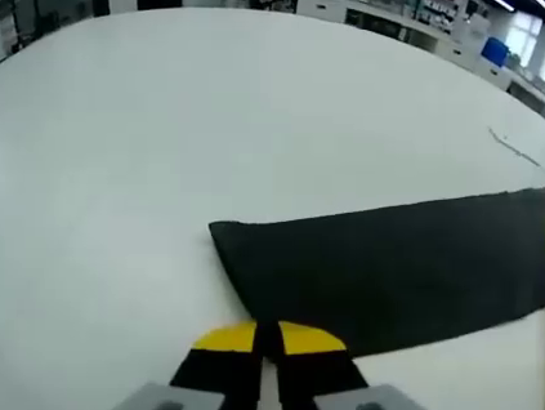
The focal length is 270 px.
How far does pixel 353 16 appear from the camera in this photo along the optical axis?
2.471 metres

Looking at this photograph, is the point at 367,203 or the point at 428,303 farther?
the point at 367,203

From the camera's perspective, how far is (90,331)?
4.58 inches

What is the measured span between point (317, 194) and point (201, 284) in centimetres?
11.1

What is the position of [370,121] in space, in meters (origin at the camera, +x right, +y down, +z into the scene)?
(0.118, -0.100, 0.303)

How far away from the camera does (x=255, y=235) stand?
172 millimetres

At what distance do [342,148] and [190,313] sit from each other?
200 mm

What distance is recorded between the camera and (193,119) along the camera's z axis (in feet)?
0.878

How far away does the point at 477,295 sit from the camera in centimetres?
14.9

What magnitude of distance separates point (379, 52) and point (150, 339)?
2.409 feet

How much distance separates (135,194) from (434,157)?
1.003 feet

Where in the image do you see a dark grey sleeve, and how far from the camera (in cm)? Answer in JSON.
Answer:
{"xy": [394, 271], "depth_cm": 16.2}

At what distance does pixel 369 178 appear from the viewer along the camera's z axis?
23.0cm

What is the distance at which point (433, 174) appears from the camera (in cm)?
24.7

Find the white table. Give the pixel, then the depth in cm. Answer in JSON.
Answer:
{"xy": [123, 163], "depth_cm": 21.2}

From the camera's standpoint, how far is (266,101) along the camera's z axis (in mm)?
309

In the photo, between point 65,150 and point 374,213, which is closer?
point 374,213

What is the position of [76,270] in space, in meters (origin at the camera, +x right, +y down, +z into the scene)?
(-0.128, 0.042, 0.140)

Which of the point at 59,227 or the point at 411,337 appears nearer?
the point at 411,337
